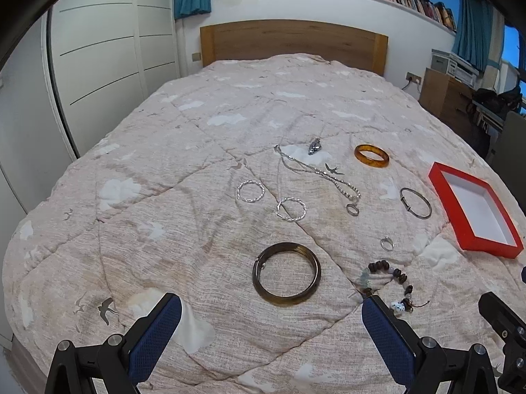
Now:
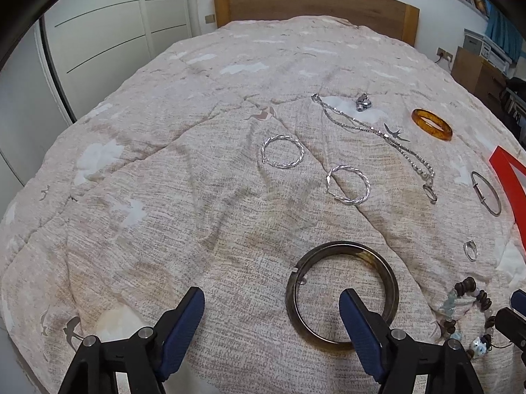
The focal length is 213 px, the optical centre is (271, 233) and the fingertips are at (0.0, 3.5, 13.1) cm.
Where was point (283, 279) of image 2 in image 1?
[250, 265]
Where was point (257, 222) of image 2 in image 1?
[235, 234]
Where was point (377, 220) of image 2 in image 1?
[308, 229]
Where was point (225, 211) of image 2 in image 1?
[216, 229]
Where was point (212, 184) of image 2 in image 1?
[207, 213]
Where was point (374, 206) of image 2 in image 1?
[306, 221]
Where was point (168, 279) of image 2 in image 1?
[183, 267]
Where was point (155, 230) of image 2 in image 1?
[172, 241]
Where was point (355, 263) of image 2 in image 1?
[294, 255]
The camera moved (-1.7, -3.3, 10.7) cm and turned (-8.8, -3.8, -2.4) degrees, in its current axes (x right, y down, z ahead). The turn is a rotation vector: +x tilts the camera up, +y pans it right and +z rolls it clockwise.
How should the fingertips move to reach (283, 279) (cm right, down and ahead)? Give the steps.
Same point in image 1: (250, 265)
Lens distortion: small
Corrected for the turn = (250, 265) rotated by (8.8, 3.8, 2.4) degrees = (264, 231)
Disparity in y = 231 - 279 = -48 px
Pixels from centre = 231 - 233 = -2 px
Depth = (focal length * move down - pixels from centre * move ahead) / disparity = (213 * (-3.3) - (-2) * 10.7) / (-48) = (-702.9 - (-21.4)) / (-48) = -681.5 / (-48) = 14.2 cm
Right of the camera = (x - centre x) * depth / focal length = (283 - 271) * 14.2 / 213 = 0.8 cm
Down from the camera = (y - centre y) * depth / focal length = (279 - 233) * 14.2 / 213 = 3.1 cm
Offset = (right, down, depth) - fingertips = (0.8, 3.1, 14.2) - (0.0, 3.5, 13.1) = (0.8, -0.4, 1.1) cm
Between the fingers? maybe
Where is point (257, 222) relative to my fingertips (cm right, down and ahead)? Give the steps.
Same point in image 1: (235, 234)
Lens distortion: small
Corrected for the turn = (235, 234) rotated by (8.8, 3.8, 2.4) degrees = (250, 200)
Disparity in y = 200 - 222 = -22 px
Pixels from centre = 200 - 233 = -33 px
Depth = (focal length * move down - pixels from centre * move ahead) / disparity = (213 * (-3.3) - (-33) * 10.7) / (-22) = (-702.9 - (-353.1)) / (-22) = -349.8 / (-22) = 15.9 cm
Right of the camera = (x - centre x) * depth / focal length = (257 - 271) * 15.9 / 213 = -1.0 cm
Down from the camera = (y - centre y) * depth / focal length = (222 - 233) * 15.9 / 213 = -0.8 cm
Offset = (right, down, depth) - fingertips = (-1.0, -0.8, 15.9) - (0.0, 3.5, 13.1) = (-1.0, -4.3, 2.8) cm
Between the fingers? no
